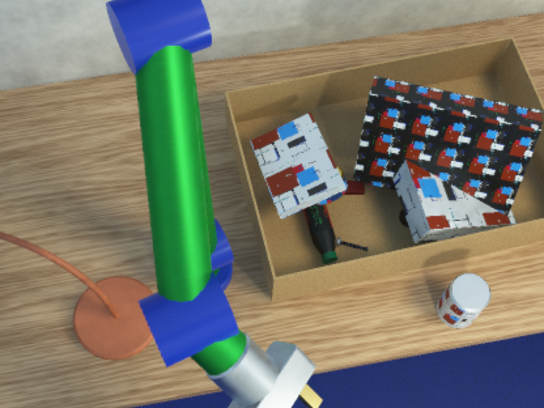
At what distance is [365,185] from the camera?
5.273ft

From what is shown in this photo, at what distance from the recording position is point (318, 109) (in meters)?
1.681

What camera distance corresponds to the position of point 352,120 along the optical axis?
1.671 meters

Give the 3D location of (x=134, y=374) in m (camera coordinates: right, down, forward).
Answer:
(-0.250, 0.309, 1.431)

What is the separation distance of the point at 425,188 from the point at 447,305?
218mm

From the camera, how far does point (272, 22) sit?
5.460ft

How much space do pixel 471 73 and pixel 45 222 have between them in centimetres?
94.2

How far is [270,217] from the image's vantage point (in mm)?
1570

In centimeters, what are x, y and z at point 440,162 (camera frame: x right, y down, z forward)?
(31.1, -7.6, 148.0)

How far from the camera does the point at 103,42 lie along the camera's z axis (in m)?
1.615

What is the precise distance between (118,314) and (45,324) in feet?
0.464

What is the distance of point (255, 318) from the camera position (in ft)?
4.867

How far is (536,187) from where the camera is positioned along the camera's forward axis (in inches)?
63.63

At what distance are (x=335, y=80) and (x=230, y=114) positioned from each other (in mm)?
233

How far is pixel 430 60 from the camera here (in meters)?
1.629

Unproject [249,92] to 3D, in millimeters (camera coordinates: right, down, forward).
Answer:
(-45, -220, 1568)
